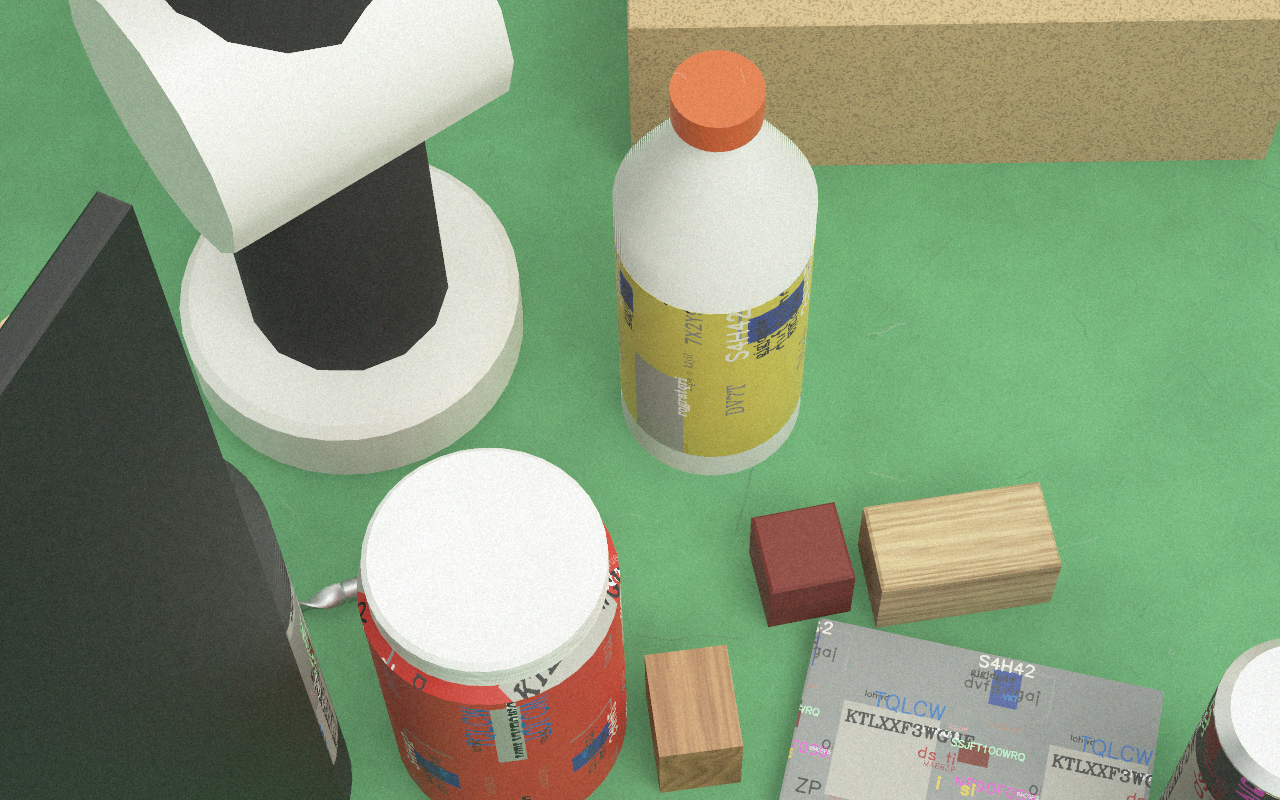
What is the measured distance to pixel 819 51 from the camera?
0.899 meters

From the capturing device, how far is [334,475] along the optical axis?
900 mm

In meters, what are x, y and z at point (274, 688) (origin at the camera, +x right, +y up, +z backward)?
(-0.100, -0.079, -0.650)

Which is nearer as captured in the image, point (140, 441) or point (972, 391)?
point (140, 441)

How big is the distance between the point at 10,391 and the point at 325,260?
14.74 inches

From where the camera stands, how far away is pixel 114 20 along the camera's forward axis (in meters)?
0.715

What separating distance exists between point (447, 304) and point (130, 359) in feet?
1.346

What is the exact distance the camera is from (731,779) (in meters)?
0.834

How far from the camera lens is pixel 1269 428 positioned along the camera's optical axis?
904 mm

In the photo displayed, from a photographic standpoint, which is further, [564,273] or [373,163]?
[564,273]

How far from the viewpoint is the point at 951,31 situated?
0.889m

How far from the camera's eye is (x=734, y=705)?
2.673ft

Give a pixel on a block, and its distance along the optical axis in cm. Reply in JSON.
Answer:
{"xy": [958, 554], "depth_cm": 84.3}

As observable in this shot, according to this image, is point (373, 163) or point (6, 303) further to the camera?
point (6, 303)

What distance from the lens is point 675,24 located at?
0.886 m

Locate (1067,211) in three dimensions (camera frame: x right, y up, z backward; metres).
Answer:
(0.171, 0.075, -0.953)

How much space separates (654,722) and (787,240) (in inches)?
6.72

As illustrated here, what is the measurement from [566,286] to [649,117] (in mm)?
74
